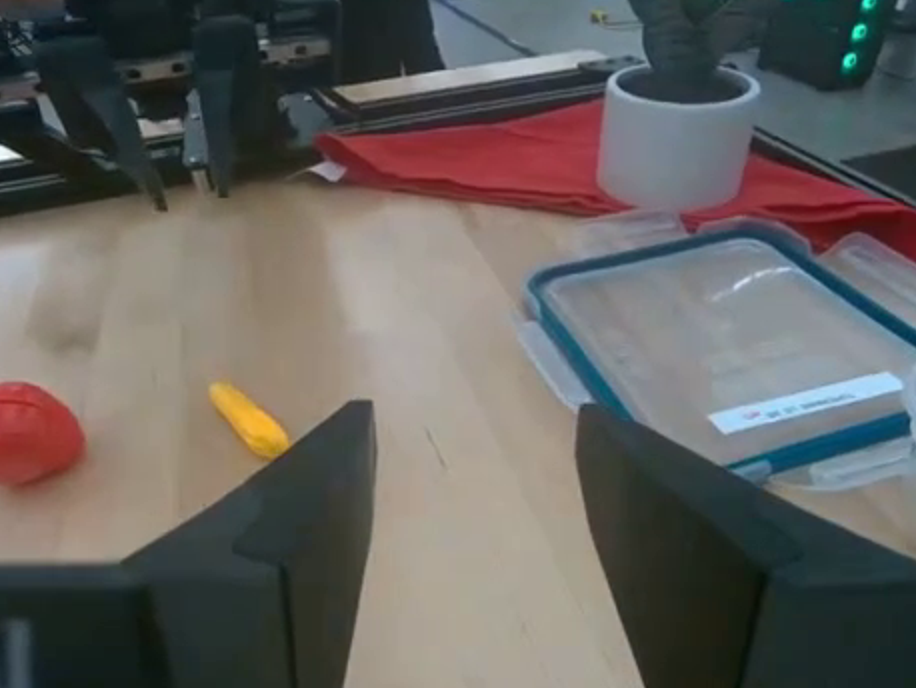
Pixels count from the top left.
Q: Checking alignment with the red toy strawberry: does the arm go left or right?
A: The red toy strawberry is positioned to the gripper's left.
Q: Where is the lid at (719, 341) left-right relative to the gripper fingers, and how far?
A: In the left-right direction, the lid at (719, 341) is displaced from the claw by 14.0 cm to the right.
Q: The lid at (719, 341) — how far ahead of the fingertips along the approach axis?
A: The approach depth from the fingertips to the lid at (719, 341) is about 21.3 cm.
